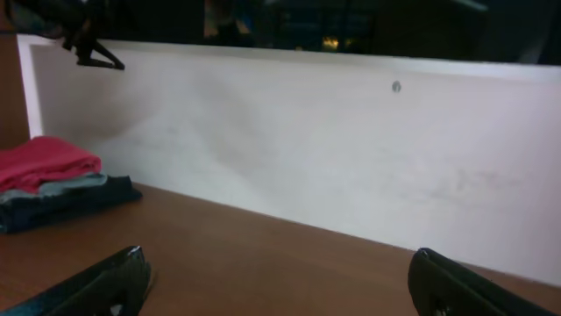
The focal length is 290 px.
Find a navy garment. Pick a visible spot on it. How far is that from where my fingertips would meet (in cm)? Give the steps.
Where the fingertips would meet: at (277, 261), depth ≈ 9.5 cm
Navy garment: at (30, 213), depth ≈ 53.4 cm
Forward = object depth - fingertip depth = 53.4 - 9.5 = 43.9 cm
Right of the fingertips ≈ -47.0 cm
Down from the fingertips ≈ 7.3 cm
Distance = √(forward² + right² + down²) = √(43.9² + (-47.0)² + 7.3²) = 64.7 cm
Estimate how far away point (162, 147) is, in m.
0.771
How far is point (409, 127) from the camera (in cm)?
55.7
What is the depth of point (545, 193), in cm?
50.6
